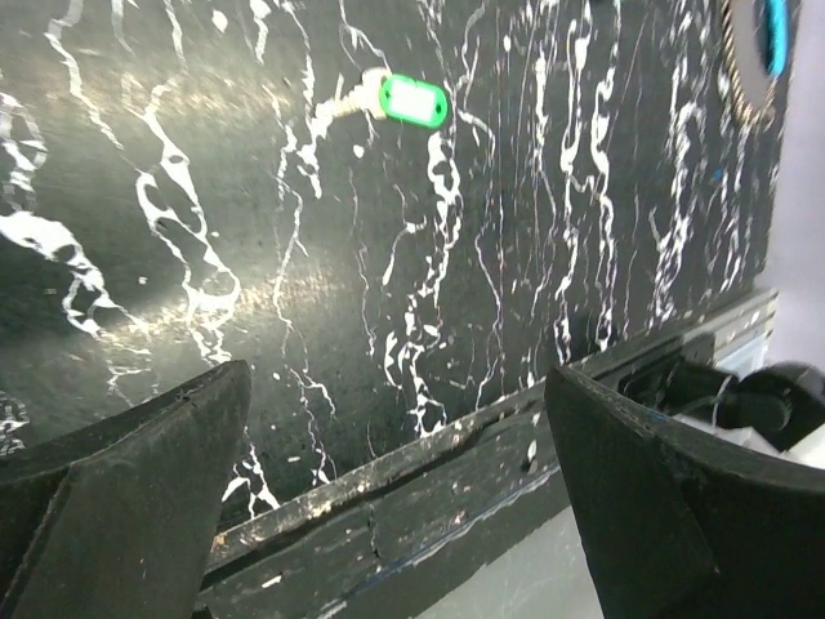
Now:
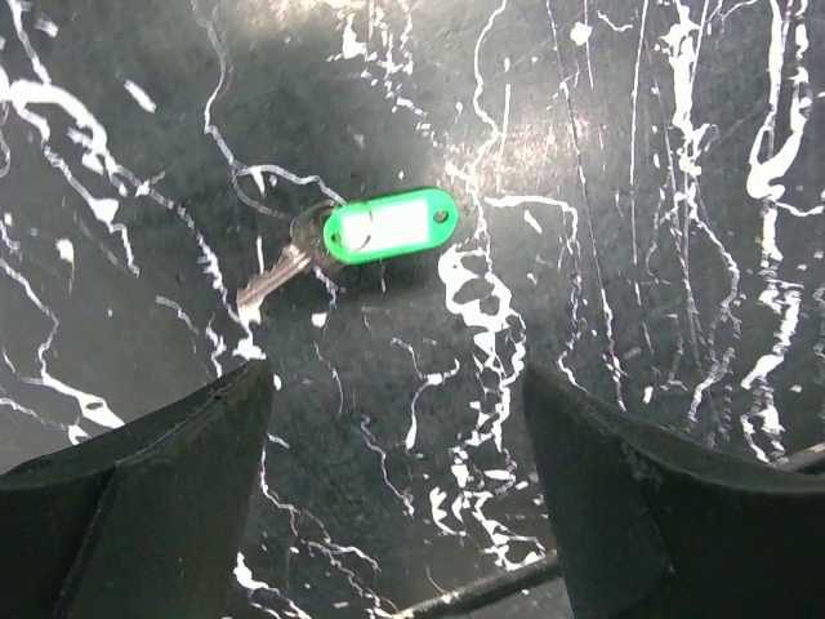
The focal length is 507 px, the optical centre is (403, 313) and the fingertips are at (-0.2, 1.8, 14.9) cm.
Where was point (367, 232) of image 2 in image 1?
[402, 99]
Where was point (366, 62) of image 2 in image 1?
[422, 3]
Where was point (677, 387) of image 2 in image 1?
[527, 285]
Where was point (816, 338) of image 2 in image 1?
[584, 272]
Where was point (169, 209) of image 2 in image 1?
[299, 30]
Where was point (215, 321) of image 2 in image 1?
[296, 123]
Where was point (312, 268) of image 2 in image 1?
[365, 111]
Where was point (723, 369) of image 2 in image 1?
[547, 279]
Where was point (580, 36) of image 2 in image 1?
[506, 44]
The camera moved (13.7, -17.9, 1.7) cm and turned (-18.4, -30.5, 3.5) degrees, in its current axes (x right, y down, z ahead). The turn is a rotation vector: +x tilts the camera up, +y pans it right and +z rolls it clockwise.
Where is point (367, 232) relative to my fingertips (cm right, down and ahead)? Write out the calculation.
Match in image 1: (402, 99)
Lens distortion: small
With the camera's turn undone = (402, 99) rotated by (18.4, 30.5, -3.5) degrees = (716, -211)
Shift in y = -211 - 232 = -443 px
Pixels from centre = -211 - 313 = -524 px
Depth = (focal length * move down - pixels from centre * move ahead) / shift = (507 * (-17.9) - (-524) * 1.7) / (-443) = (-9075.3 - (-890.8)) / (-443) = -8184.5 / (-443) = 18.5 cm
Right of the camera = (x - centre x) * depth / focal length = (367 - 403) * 18.5 / 507 = -1.3 cm
Down from the camera = (y - centre y) * depth / focal length = (232 - 313) * 18.5 / 507 = -3.0 cm
Offset = (right, down, depth) - fingertips = (-1.3, -3.0, 18.5) - (-0.2, 1.8, 14.9) = (-1.1, -4.8, 3.6) cm
Between the fingers? no
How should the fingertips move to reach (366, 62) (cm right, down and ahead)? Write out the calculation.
Match in image 1: (422, 3)
Lens distortion: small
With the camera's turn undone = (422, 3) rotated by (18.4, 30.5, -3.5) degrees = (759, -419)
Shift in y = -419 - 62 = -481 px
Pixels from centre = -419 - 313 = -732 px
Depth = (focal length * move down - pixels from centre * move ahead) / shift = (507 * (-17.9) - (-732) * 1.7) / (-481) = (-9075.3 - (-1244.4)) / (-481) = -7830.9 / (-481) = 16.3 cm
Right of the camera = (x - centre x) * depth / focal length = (366 - 403) * 16.3 / 507 = -1.2 cm
Down from the camera = (y - centre y) * depth / focal length = (62 - 313) * 16.3 / 507 = -8.1 cm
Offset = (right, down, depth) - fingertips = (-1.2, -8.1, 16.3) - (-0.2, 1.8, 14.9) = (-1.0, -9.9, 1.4) cm
Between the fingers? no
